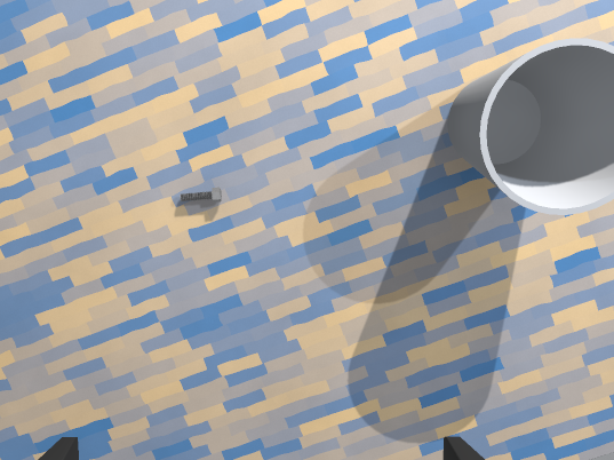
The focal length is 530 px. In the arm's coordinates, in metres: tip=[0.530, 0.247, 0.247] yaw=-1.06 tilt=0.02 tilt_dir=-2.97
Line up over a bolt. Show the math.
Bolt: at (202, 196)
Going straight down, the gripper lands at: (260, 217)
Error right in the picture ≈ -0.035 m
Error up in the picture ≈ 0.015 m
Picture right, in the arm's axes = (cos(yaw), sin(yaw)) = (cos(-1.06), sin(-1.06)) = (0.489, -0.872)
Picture up, in the arm's axes = (-sin(yaw), cos(yaw)) = (0.872, 0.489)
Move = error right × picture right + error up × picture up = -0.035 × (0.489, -0.872) + 0.015 × (0.872, 0.489) = (-0.004, 0.038) m
New position = tip + move = (0.530, 0.247) + (-0.004, 0.038) = (0.526, 0.285) m
Distance to move = √((-0.004)² + 0.038²) = 0.038 m
Lined up already (within 0.02 m)? 0.038 ≥ 0.02, so no
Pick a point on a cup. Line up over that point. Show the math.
Cup: at (543, 126)
Going straight down, the gripper lands at: (260, 217)
Error right in the picture ≈ 0.165 m
Error up in the picture ≈ 0.054 m
Picture right, in the arm's axes = (cos(yaw), sin(yaw)) = (cos(-1.06), sin(-1.06)) = (0.489, -0.872)
Picture up, in the arm's axes = (-sin(yaw), cos(yaw)) = (0.872, 0.489)
Move = error right × picture right + error up × picture up = 0.165 × (0.489, -0.872) + 0.054 × (0.872, 0.489) = (0.128, -0.117) m
New position = tip + move = (0.530, 0.247) + (0.128, -0.117) = (0.658, 0.130) m
Distance to move = √(0.128² + (-0.117)²) = 0.173 m
Lined up already (within 0.02 m)? 0.173 ≥ 0.02, so no
